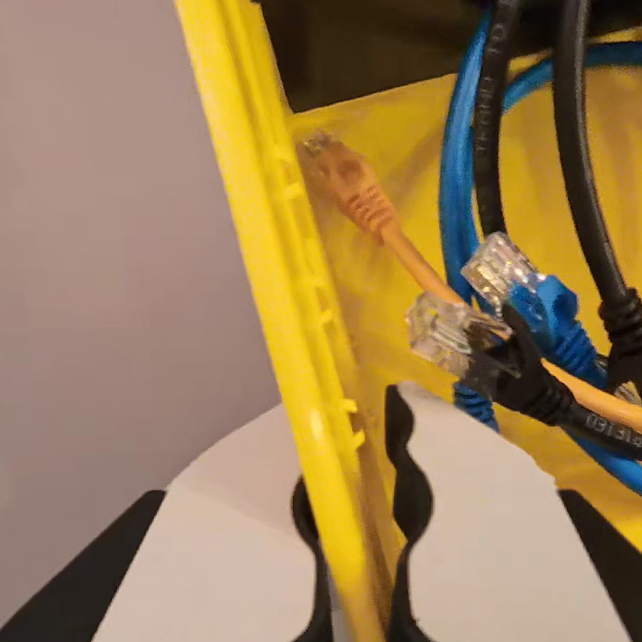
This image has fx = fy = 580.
Prompt: Of pixel (2, 95) and pixel (322, 56), which lies nearer to the camera?
Response: Pixel (322, 56).

Prompt: Of pixel (413, 566) and pixel (67, 481), which lies nearer to the camera?
Response: Pixel (413, 566).

Prompt: Of pixel (596, 64) and pixel (343, 567), which lies nearer to the camera?
Response: Pixel (343, 567).

Prompt: the depth at pixel (148, 149)?
Response: 19.7 cm.

Prompt: Measure pixel (67, 481) to pixel (413, 566), straight line.
Response: 14.1 cm.

Prompt: Please compute the straight-line distance between pixel (343, 567) and pixel (596, 64).
Response: 17.3 cm.

